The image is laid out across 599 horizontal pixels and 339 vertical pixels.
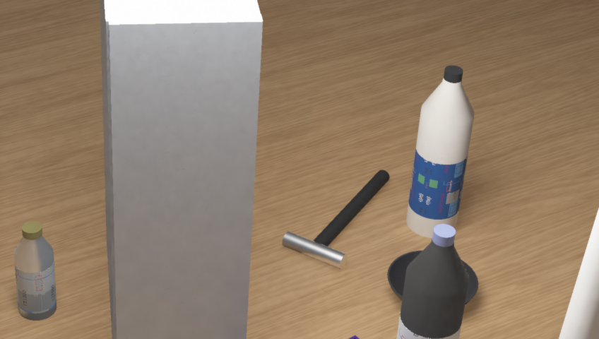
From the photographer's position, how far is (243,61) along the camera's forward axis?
5.274ft

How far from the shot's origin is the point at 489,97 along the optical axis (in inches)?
105.41

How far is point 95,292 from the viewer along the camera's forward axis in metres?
2.112

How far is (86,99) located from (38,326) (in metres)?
0.660

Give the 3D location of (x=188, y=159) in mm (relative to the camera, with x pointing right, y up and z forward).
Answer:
(-140, 12, 1680)

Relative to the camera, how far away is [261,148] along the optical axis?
2.475 meters

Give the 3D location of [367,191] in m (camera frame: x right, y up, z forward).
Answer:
(0.121, -0.038, 2.342)

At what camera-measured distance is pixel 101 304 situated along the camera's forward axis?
209.0 centimetres

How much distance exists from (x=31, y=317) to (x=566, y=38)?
1.414 meters

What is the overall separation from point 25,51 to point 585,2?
127.5 cm

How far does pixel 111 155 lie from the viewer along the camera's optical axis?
1.668 metres

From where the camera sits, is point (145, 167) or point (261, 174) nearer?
point (145, 167)

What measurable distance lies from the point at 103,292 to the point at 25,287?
5.72 inches

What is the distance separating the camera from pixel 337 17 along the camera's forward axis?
291.5cm

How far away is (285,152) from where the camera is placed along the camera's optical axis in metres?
2.470

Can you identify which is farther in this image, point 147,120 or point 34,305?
point 34,305

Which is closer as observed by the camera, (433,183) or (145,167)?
(145,167)

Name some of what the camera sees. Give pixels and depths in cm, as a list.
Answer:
- hammer (336, 226): 225.3 cm
